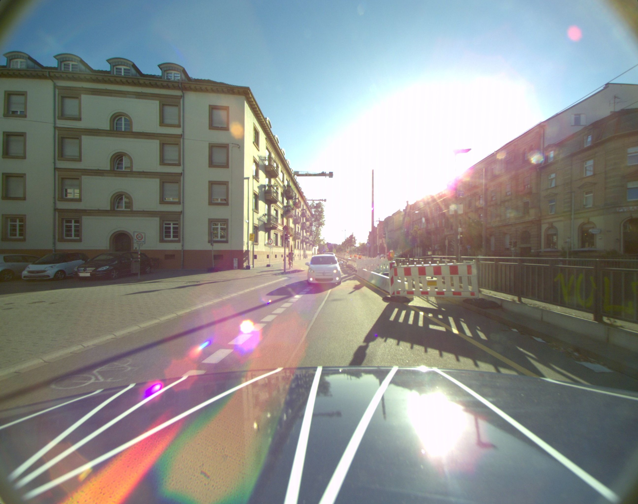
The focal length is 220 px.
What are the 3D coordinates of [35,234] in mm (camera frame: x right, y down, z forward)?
(-22010, -1514, 17302)

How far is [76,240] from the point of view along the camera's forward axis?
17.5 m

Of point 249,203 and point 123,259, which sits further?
point 249,203

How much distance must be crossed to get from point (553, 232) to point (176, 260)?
142ft

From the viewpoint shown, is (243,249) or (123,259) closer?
(123,259)

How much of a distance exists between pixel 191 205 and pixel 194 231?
2.18 meters

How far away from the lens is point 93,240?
58.1 ft

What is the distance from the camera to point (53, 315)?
6.12 m

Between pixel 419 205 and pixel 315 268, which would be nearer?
pixel 315 268

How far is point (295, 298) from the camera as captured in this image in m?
8.22

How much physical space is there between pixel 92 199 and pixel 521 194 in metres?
50.9

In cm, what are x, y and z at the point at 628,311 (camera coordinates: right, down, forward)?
(418, 78, 304)

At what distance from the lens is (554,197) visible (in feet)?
94.2

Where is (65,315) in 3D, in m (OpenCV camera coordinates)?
(-6.95, 1.67, 6.10)

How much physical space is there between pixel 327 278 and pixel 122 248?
18320 millimetres

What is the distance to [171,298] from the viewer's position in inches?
328

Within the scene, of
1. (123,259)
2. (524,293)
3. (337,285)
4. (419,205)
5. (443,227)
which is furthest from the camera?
(419,205)

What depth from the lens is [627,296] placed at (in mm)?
3085

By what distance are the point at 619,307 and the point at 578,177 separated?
1398 inches

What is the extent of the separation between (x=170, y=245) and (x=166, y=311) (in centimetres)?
1423

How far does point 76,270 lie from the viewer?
12160mm

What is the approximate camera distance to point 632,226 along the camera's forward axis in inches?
898

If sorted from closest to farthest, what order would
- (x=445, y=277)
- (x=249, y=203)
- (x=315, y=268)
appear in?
1. (x=445, y=277)
2. (x=315, y=268)
3. (x=249, y=203)
